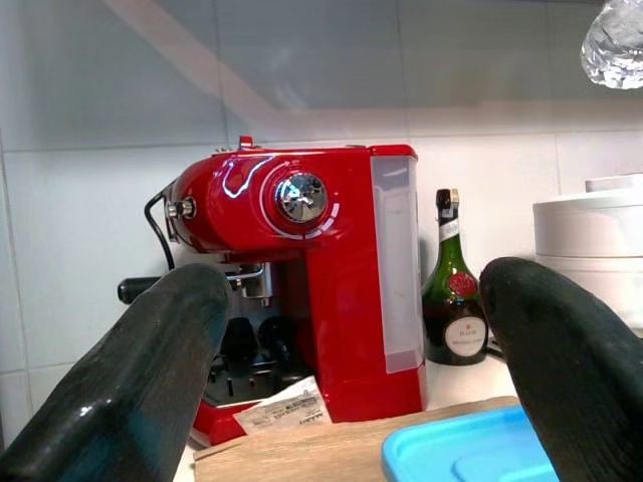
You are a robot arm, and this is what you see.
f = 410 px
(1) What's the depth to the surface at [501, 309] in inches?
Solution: 3.5 in.
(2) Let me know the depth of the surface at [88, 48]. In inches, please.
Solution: 20.9 in.
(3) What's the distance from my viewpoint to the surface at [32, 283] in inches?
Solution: 20.2 in.
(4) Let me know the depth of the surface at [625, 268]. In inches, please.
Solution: 18.0 in.
